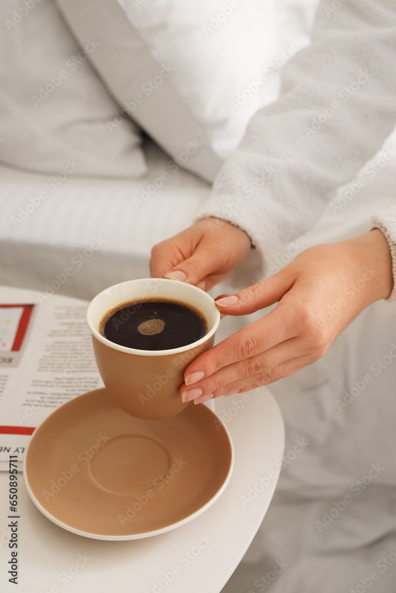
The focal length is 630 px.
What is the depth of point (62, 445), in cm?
44.1
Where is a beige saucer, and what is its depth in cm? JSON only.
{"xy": [125, 467], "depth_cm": 43.2}
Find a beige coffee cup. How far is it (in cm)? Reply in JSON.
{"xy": [148, 367], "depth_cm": 38.5}
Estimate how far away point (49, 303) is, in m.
0.616
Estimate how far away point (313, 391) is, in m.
0.607
